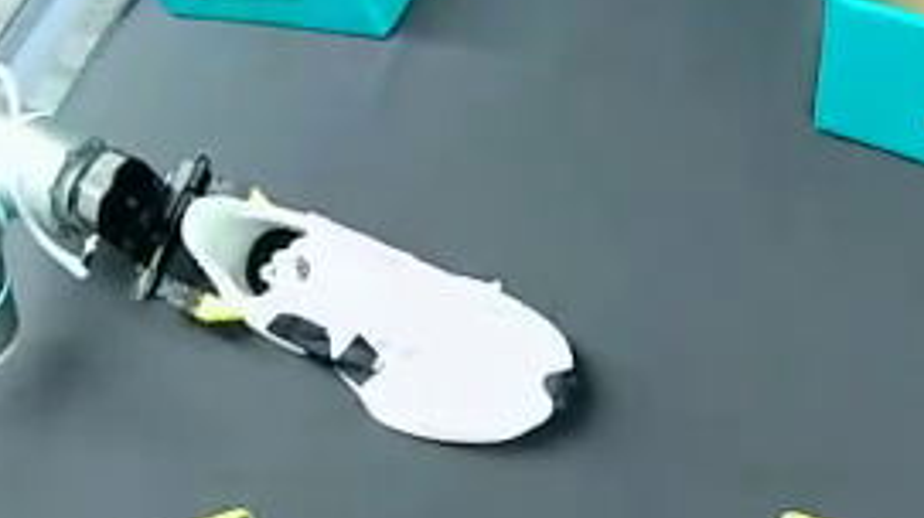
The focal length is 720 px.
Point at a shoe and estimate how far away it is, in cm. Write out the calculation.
Pixel: (441, 356)
Endpoints: (348, 383), (399, 252)
Apparent span = sqrt((399 - 348)^2 + (383 - 252)^2) = 141 px
True span ≈ 9.4 cm
Depth = focal length * true span / apparent span = 720 * 9.4 / 141 = 48.0 cm
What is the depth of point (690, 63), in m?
0.541
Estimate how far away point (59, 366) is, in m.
0.624
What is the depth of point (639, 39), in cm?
56.5
